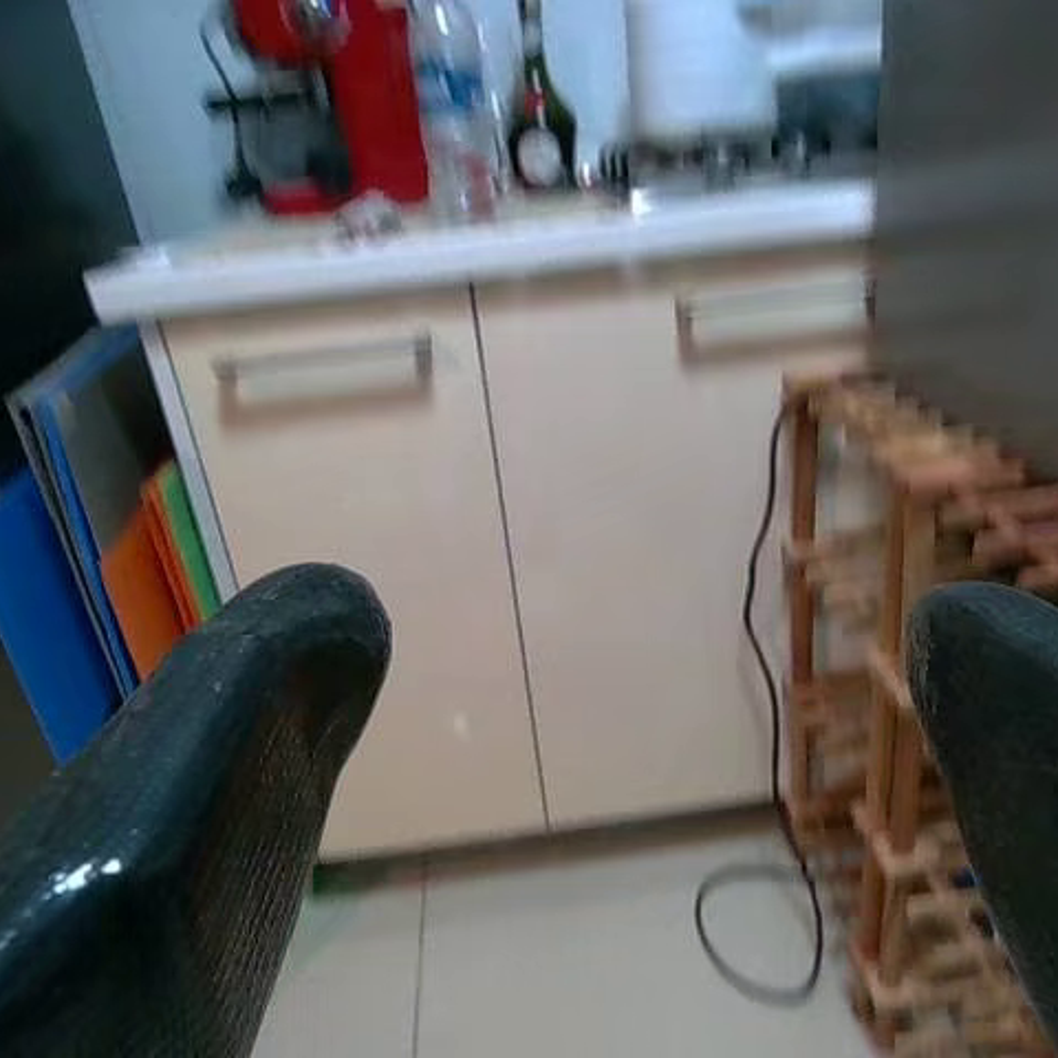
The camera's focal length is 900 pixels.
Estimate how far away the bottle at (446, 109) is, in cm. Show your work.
Actual span: about 6.2 cm
Edges: (419, 113), (486, 104)
Apparent span = sqrt((486 - 419)^2 + (113 - 104)^2) = 68 px
Depth = focal length * actual span / apparent span = 900 * 6.2 / 68 = 82.1 cm
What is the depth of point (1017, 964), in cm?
8.2
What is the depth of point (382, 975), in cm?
101.0
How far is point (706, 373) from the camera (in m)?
0.85
